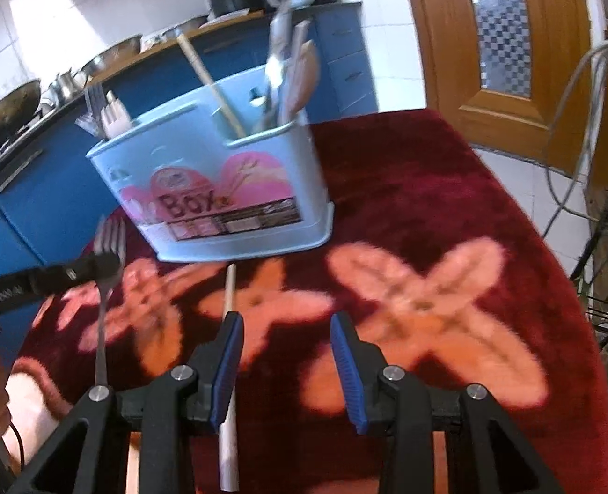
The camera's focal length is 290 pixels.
is the surface at column 500, row 283 more distant from the lens than the surface at column 46, row 153
(Y/N)
Answer:
N
The surface at column 349, row 92 farther than the surface at column 100, row 277 by?
Answer:
It's 1075 mm farther away.
Give me the direct distance from the surface at column 349, row 92 to the surface at column 500, row 283.
Answer:
I get 1313 mm.
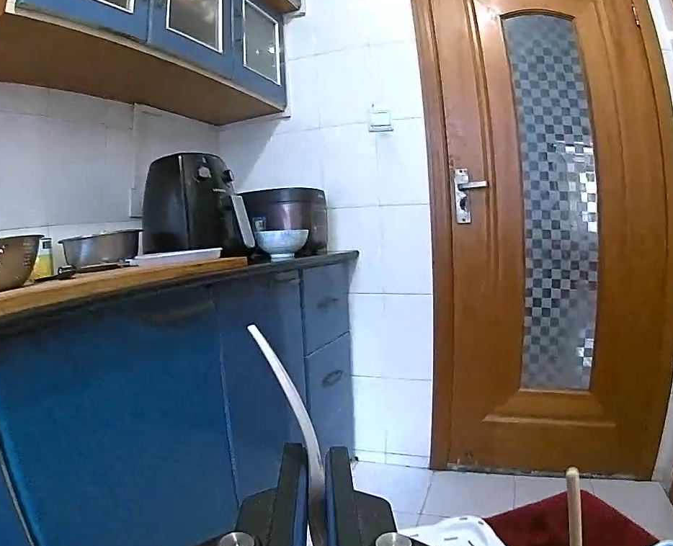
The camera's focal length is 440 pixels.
The surface at column 437, row 295 farther than the surface at column 216, row 227 by?
Answer:
It's 352 mm farther away.
Give me the direct distance from the surface at column 437, row 295 to the surface at column 598, row 100.
Answer:
I get 888 mm.
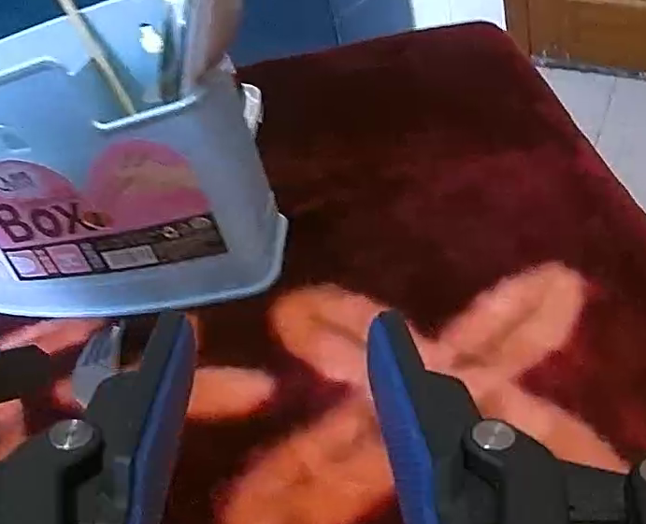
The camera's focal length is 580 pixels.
Give me the direct distance from the surface at column 297, row 208 to the surface at column 489, row 72.
Answer:
I get 185 mm.
